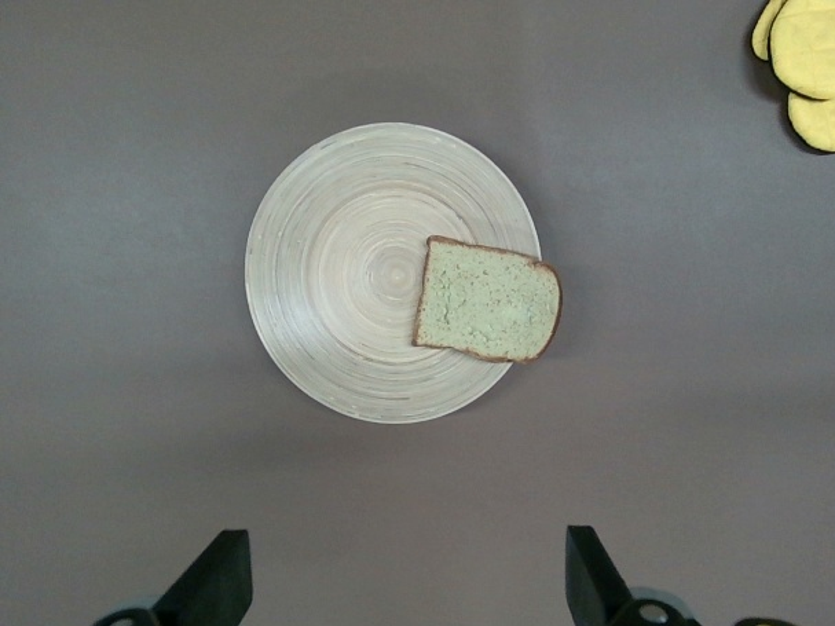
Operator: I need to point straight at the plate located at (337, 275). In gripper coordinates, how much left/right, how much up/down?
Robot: left: 10.4 cm; up: 9.1 cm
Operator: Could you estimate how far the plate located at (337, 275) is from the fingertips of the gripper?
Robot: 43.4 cm
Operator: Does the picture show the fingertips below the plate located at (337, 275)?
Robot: yes
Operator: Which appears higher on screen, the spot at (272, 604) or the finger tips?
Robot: the finger tips
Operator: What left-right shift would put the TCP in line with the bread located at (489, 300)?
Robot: right: 5.4 cm
